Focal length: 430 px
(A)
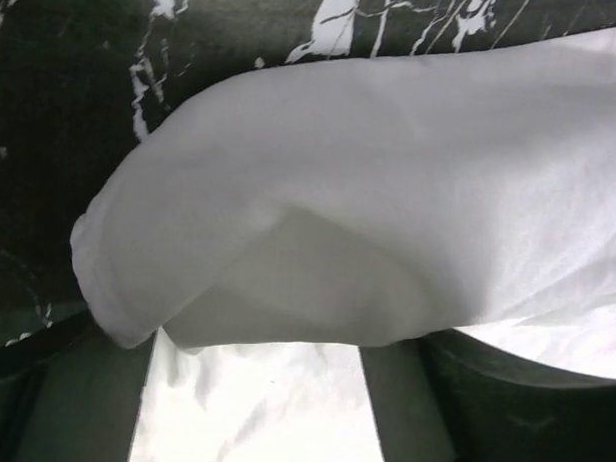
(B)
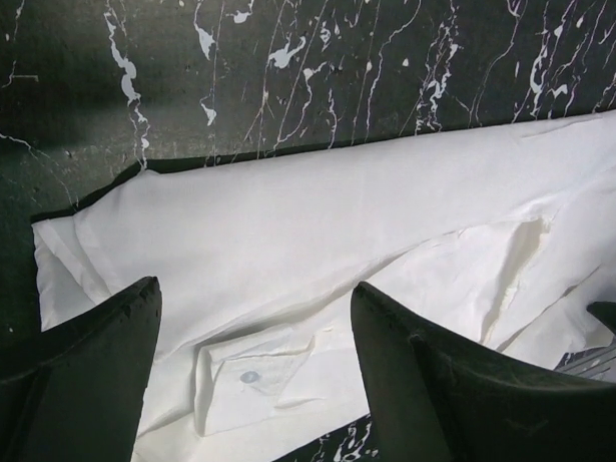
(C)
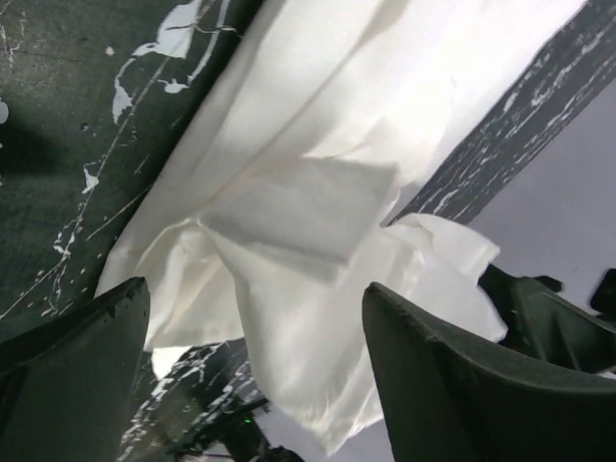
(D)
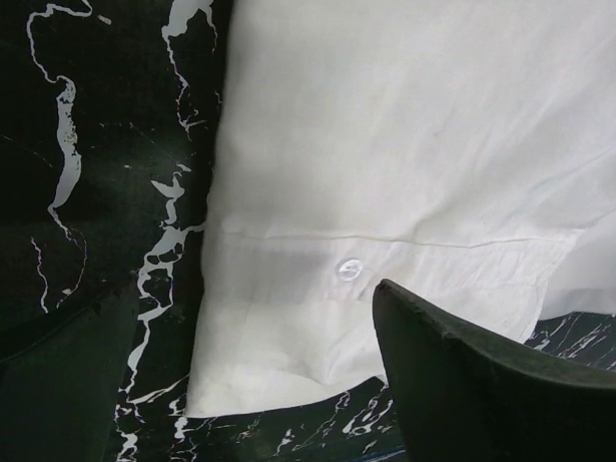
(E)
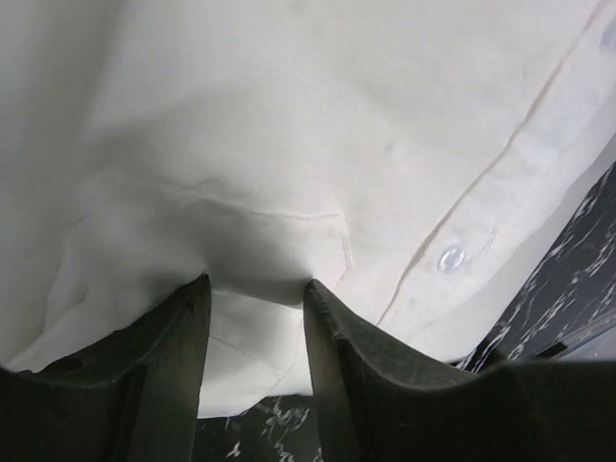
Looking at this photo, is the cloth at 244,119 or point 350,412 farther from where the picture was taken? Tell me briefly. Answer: My answer is the cloth at 244,119.
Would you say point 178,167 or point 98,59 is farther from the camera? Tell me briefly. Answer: Farther: point 178,167
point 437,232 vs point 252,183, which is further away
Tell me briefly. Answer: Point 437,232 is the more distant one.
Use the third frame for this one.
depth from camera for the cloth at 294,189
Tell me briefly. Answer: About 6.8 inches.
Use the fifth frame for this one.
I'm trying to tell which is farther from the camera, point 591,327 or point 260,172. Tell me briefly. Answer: Point 591,327.
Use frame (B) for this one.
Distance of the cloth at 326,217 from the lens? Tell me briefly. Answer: It's about 10.6 inches away.
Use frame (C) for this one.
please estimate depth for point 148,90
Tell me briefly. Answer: The depth is 5.6 inches.
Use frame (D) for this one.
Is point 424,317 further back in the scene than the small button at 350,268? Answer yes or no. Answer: no
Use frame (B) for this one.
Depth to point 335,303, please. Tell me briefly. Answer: I'd estimate 12.2 inches.
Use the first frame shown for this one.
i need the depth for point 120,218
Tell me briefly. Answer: Roughly 4.0 inches from the viewpoint.
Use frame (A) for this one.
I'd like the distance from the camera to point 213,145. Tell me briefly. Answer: 4.1 inches from the camera.
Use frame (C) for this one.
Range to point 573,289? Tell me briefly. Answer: About 27.6 inches from the camera.
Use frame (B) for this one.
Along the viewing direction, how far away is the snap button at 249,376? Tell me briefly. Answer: Approximately 11.5 inches.
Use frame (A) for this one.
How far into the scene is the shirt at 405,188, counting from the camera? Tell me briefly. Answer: About 4.4 inches.
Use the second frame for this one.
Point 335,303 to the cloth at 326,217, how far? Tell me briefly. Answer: I get 2.8 inches.
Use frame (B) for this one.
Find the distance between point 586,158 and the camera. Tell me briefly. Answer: Estimated at 15.5 inches.
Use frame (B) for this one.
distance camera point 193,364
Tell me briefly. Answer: 11.1 inches.
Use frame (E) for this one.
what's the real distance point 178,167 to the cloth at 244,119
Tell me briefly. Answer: It's about 0.9 inches.
